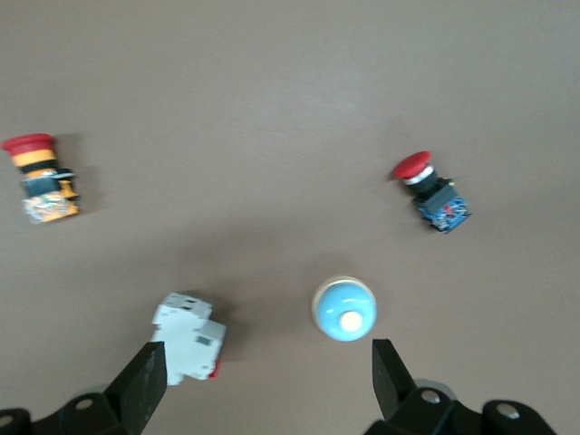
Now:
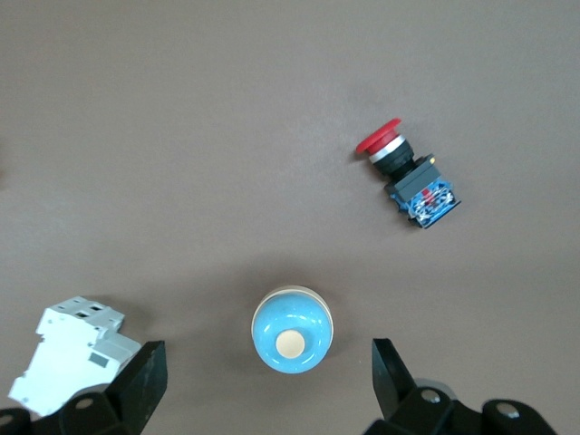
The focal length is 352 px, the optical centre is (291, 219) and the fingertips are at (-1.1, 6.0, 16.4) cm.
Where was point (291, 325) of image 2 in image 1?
[349, 307]
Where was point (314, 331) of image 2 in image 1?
[366, 310]
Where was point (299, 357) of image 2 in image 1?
[356, 330]
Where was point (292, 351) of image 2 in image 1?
[352, 325]
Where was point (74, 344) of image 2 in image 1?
[184, 330]
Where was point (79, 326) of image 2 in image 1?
[187, 316]
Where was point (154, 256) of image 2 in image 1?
[232, 258]
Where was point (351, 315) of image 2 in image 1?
[386, 296]
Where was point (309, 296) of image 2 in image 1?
[358, 285]
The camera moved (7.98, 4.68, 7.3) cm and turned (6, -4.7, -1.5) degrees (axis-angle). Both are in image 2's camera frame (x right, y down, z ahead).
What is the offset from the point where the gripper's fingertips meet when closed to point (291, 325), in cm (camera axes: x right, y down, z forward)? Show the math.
Same point in image 1: (349, 307)
Lens distortion: small
With the camera's turn undone = (349, 307) rotated by (-6, 4.7, 1.5) degrees = (379, 351)
Disparity in x = 379 − 291 = 88 px
Pixels from centre = 379 − 291 = 88 px
Depth = (focal length × move right − pixels from centre × move ahead) / disparity = (352 × 7.98 − 88 × 7.3) / 88 = (2808.96 − 642.4) / 88 = 2166.56 / 88 = 24.6 cm
Right of the camera = (x − centre x) × depth / focal length = (291 − 291) × 24.6 / 352 = 0.0 cm
Down from the camera = (y − centre y) × depth / focal length = (325 − 219) × 24.6 / 352 = 7.4 cm
From the fingertips = (right, down, depth) − fingertips = (0.0, 7.4, 24.6) − (-1.1, 6.0, 16.4) = (1.1, 1.4, 8.2) cm
Is that point where the fingertips would close? no
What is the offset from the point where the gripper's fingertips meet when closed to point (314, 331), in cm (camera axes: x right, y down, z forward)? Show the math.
Same point in image 1: (366, 310)
Lens distortion: small
With the camera's turn undone = (366, 310) rotated by (-6, 4.7, 1.5) degrees = (397, 356)
Disparity in x = 397 − 314 = 83 px
Pixels from centre = 397 − 291 = 106 px
Depth = (focal length × move right − pixels from centre × move ahead) / disparity = (352 × 7.98 − 106 × 7.3) / 83 = (2808.96 − 773.8) / 83 = 2035.16 / 83 = 24.5 cm
Right of the camera = (x − centre x) × depth / focal length = (314 − 291) × 24.5 / 352 = 1.6 cm
Down from the camera = (y − centre y) × depth / focal length = (331 − 219) × 24.5 / 352 = 7.8 cm
From the fingertips = (right, down, depth) − fingertips = (1.6, 7.8, 24.5) − (-1.1, 6.0, 16.4) = (2.7, 1.8, 8.1) cm
Is that point where the fingertips would close? no
